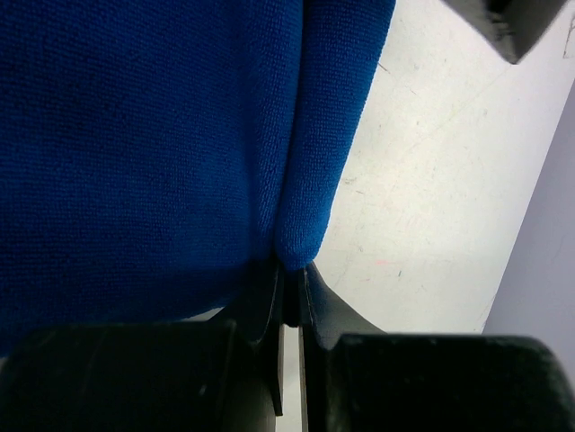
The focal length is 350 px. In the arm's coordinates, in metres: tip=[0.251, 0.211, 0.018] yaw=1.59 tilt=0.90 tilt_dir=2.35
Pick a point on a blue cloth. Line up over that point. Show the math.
Blue cloth: at (176, 132)
Going straight down, the gripper lands at: (280, 259)
Error right in the image ~ -0.045 m
Error up in the image ~ 0.056 m
Image right, in the arm's axes = (cos(yaw), sin(yaw)) = (cos(1.59), sin(1.59)) = (-0.019, 1.000)
Image up, in the arm's axes = (-sin(yaw), cos(yaw)) = (-1.000, -0.019)
Move = error right * image right + error up * image up = -0.045 * (-0.019, 1.000) + 0.056 * (-1.000, -0.019) = (-0.055, -0.046) m
Goal = tip + move = (0.251, 0.211) + (-0.055, -0.046) = (0.196, 0.165) m
Length of the move = sqrt((-0.055)**2 + (-0.046)**2) = 0.072 m
Lined up to begin with (within 0.02 m)? 0.072 >= 0.02, so no
